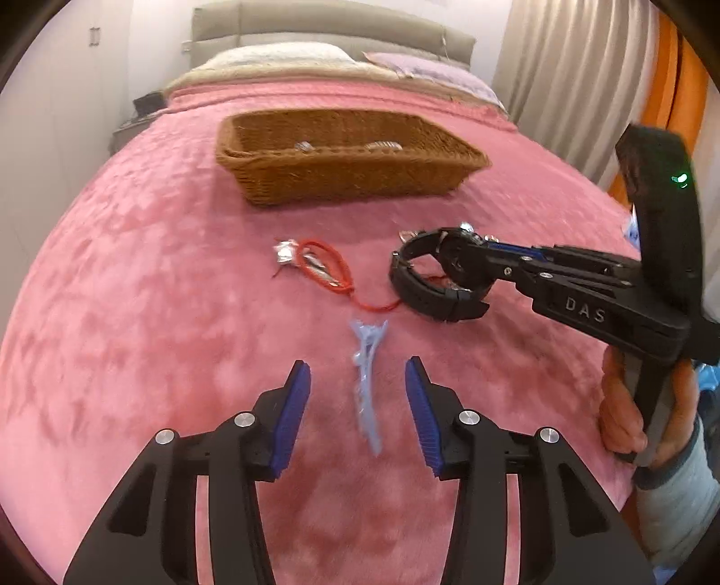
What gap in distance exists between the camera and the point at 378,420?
0.129 meters

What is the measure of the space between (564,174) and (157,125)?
124.6 centimetres

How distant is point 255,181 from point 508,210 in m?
0.309

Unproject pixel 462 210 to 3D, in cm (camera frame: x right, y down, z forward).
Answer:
(11.6, -9.9, 28.9)

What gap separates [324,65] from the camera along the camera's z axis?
0.852m

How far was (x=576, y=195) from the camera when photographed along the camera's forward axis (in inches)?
20.65

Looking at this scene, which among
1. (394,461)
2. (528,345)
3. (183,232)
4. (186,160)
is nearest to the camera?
(394,461)

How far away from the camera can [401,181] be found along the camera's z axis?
26.2 centimetres

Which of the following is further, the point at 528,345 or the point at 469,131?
the point at 469,131

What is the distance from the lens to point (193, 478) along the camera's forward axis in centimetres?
6.0

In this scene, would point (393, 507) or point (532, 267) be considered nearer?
point (393, 507)

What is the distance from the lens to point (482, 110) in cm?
111.7

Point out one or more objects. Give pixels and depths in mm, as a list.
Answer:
- star charm [285, 253]: 185 mm
- pale blue hair clip [367, 365]: 148 mm

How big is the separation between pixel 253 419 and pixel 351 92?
1066 mm

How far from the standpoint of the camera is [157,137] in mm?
391

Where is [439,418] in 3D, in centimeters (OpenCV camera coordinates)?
(2.5, 3.8, 7.9)

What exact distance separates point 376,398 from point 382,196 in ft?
0.696

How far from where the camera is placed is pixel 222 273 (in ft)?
0.577
